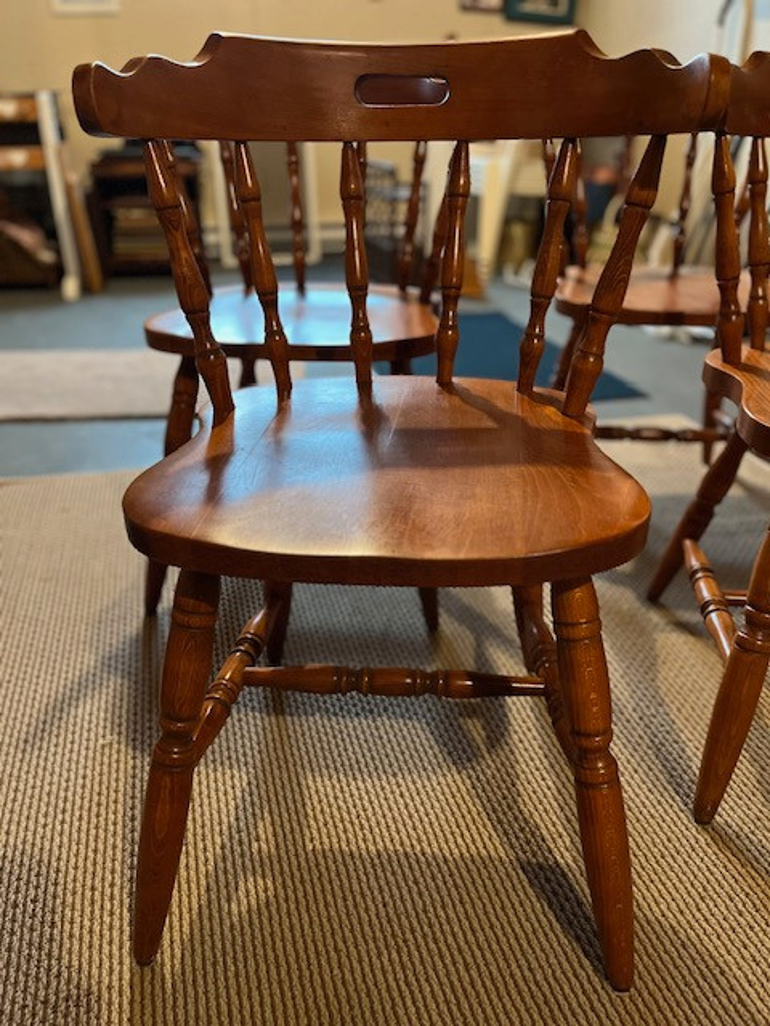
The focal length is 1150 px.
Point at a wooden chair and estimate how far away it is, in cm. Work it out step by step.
Pixel: (395, 428)
Edges: (408, 50), (607, 973)
Size in the image = sqrt((607 - 408)^2 + (973 - 50)^2) = 944 px
Actual size ≈ 87.1 cm
Depth = focal length * actual size / size in the image = 1150 * 87.1 / 944 = 106.1 cm
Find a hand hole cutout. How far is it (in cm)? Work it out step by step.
Pixel: (401, 90)
Edges: (356, 90), (448, 92)
Size in the image = sqrt((448 - 356)^2 + (92 - 90)^2) = 92 px
Actual size ≈ 9.0 cm
Depth = focal length * actual size / size in the image = 1150 * 9.0 / 92 = 112.5 cm
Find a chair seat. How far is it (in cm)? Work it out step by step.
Pixel: (390, 488)
Edges: (125, 497), (640, 488)
Size in the image = sqrt((640 - 125)^2 + (497 - 488)^2) = 515 px
Actual size ≈ 45.0 cm
Depth = focal length * actual size / size in the image = 1150 * 45.0 / 515 = 100.5 cm
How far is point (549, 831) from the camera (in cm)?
122.4
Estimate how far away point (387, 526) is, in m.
0.957
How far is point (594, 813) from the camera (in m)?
1.033
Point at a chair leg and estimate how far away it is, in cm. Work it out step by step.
Pixel: (597, 775)
Edges: (571, 582), (623, 989)
Size in the image = sqrt((623 - 571)^2 + (989 - 582)^2) = 410 px
Actual size ≈ 36.6 cm
Depth = focal length * actual size / size in the image = 1150 * 36.6 / 410 = 102.7 cm
